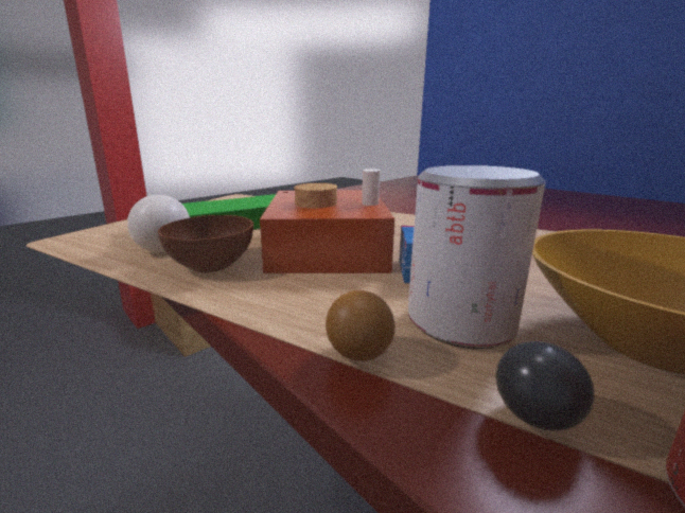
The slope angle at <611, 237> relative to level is 62°.
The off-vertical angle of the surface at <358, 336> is 13°.
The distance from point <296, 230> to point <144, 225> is 6.6 inches.
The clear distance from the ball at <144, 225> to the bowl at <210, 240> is 0.2 inches.
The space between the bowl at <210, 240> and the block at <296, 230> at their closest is 0.4 inches.
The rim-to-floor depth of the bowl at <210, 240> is 1.5 inches.
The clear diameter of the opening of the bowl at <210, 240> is 3.5 inches.
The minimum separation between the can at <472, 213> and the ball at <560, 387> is 1.3 inches.
